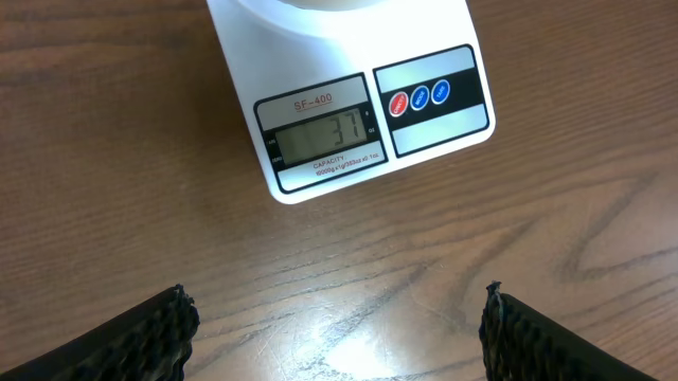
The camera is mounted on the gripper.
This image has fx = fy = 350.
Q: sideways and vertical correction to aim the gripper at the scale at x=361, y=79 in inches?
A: 0.5 right, then 1.6 up
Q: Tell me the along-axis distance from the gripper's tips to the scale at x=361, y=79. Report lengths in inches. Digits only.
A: 5.6
